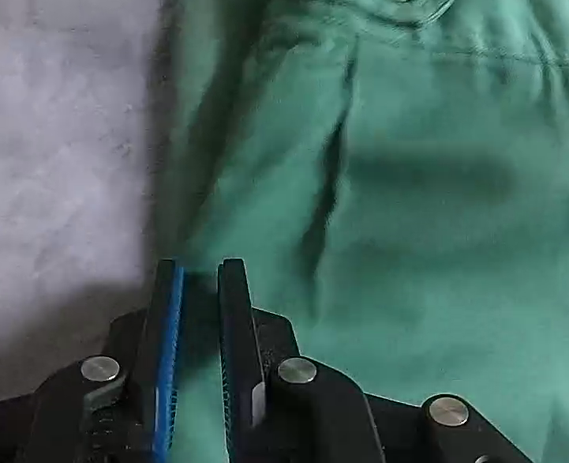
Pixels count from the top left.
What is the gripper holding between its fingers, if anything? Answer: Nothing that can be seen
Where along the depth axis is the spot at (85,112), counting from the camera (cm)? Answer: 12.2cm
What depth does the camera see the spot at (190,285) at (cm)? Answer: 10.8cm
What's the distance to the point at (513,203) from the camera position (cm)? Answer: 12.3cm
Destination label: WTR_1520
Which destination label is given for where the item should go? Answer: WTR_1520
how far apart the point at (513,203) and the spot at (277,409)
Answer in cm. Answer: 8.6cm
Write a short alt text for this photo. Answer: A black robot gripper is positioned over creased green fabric lying on a grey surface.
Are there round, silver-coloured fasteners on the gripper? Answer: Yes, there are.
